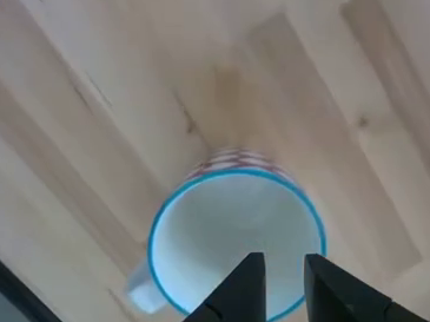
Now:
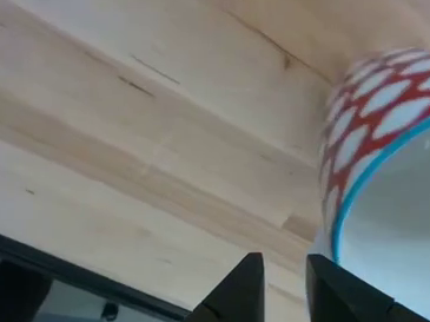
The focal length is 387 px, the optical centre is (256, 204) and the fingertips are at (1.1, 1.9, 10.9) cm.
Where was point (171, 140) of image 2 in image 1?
[86, 143]
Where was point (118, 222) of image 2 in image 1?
[11, 188]
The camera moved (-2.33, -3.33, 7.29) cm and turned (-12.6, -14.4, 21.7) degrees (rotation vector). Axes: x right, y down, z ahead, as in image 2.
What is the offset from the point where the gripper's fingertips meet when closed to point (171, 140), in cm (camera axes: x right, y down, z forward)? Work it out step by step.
Match in image 1: (86, 143)
Lens distortion: small
Without the rotation = (86, 143) rotated by (12.6, 14.4, -21.7) degrees = (161, 110)
Shift in y = 110 − 140 = -30 px
Pixels from centre = 110 − 204 = -94 px
Depth = (focal length × move down − pixels from centre × move ahead) / shift = (387 × (-3.33) − (-94) × 7.29) / (-30) = (-1288.71 − (-685.26)) / (-30) = -603.45 / (-30) = 20.1 cm
Right of the camera = (x − centre x) × depth / focal length = (171 − 256) × 20.1 / 387 = -4.4 cm
Down from the camera = (y − centre y) × depth / focal length = (140 − 204) × 20.1 / 387 = -3.3 cm
From the fingertips = (right, down, depth) − fingertips = (-4.4, -3.3, 20.1) − (1.1, 1.9, 10.9) = (-5.5, -5.2, 9.2) cm
Is that point where the fingertips would close? no
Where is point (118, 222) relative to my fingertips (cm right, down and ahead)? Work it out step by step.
Match in image 1: (11, 188)
Lens distortion: small
Without the rotation = (11, 188) rotated by (12.6, 14.4, -21.7) degrees = (123, 176)
Shift in y = 176 − 222 = -46 px
Pixels from centre = 176 − 204 = -28 px
Depth = (focal length × move down − pixels from centre × move ahead) / shift = (387 × (-3.33) − (-28) × 7.29) / (-46) = (-1288.71 − (-204.12)) / (-46) = -1084.59 / (-46) = 23.6 cm
Right of the camera = (x − centre x) × depth / focal length = (118 − 256) × 23.6 / 387 = -8.4 cm
Down from the camera = (y − centre y) × depth / focal length = (222 − 204) × 23.6 / 387 = 1.1 cm
From the fingertips = (right, down, depth) − fingertips = (-8.4, 1.1, 23.6) − (1.1, 1.9, 10.9) = (-9.5, -0.8, 12.7) cm
Is that point where the fingertips would close? no
